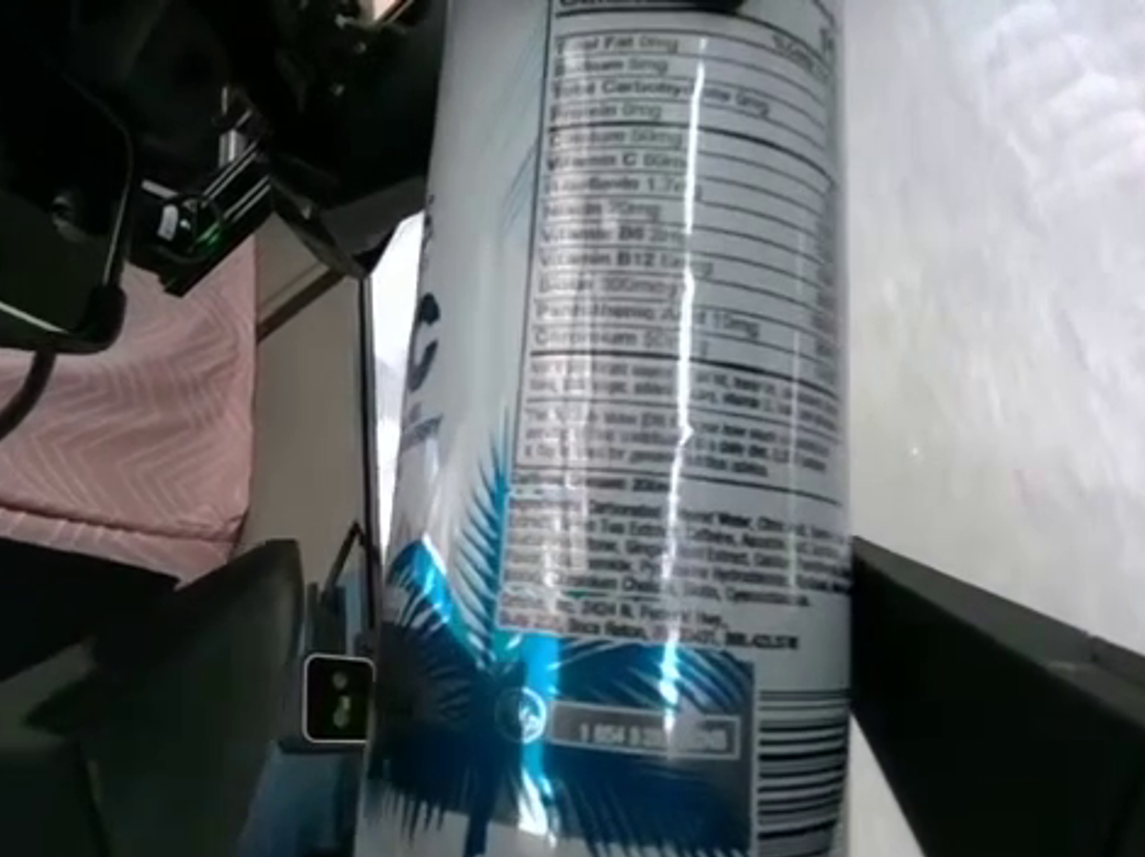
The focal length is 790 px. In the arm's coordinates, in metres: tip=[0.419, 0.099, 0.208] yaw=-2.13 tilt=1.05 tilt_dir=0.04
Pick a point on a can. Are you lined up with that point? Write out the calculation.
Can: at (634, 439)
Where the gripper would land, going straight down: (565, 572)
Error right in the picture ~ 0.028 m
Error up in the picture ~ 0.003 m
Picture right, in the arm's axes = (cos(yaw), sin(yaw)) = (cos(-2.13), sin(-2.13)) = (-0.531, -0.848)
Picture up, in the arm's axes = (-sin(yaw), cos(yaw)) = (0.848, -0.531)
Move = error right * picture right + error up * picture up = 0.028 * (-0.531, -0.848) + 0.003 * (0.848, -0.531) = (-0.012, -0.025) m
Goal = tip + move = (0.419, 0.099) + (-0.012, -0.025) = (0.407, 0.074) m
Distance to move = sqrt((-0.012)**2 + (-0.025)**2) = 0.028 m
Lined up (within 0.02 m)? 0.028 >= 0.02, so no
